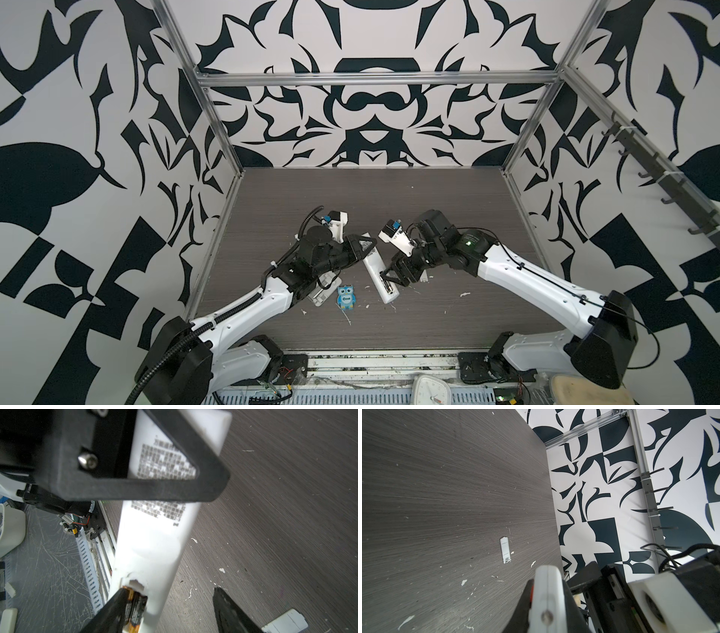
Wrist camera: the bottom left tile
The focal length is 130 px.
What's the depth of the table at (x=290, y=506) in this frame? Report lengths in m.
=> 0.225 m
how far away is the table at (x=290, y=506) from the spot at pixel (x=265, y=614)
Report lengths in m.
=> 0.181 m
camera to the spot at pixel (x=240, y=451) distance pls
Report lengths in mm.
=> 275 mm
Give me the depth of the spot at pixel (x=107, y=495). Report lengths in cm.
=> 6.1 cm
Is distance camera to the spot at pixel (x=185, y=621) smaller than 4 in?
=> no
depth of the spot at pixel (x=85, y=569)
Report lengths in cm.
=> 35.8 cm
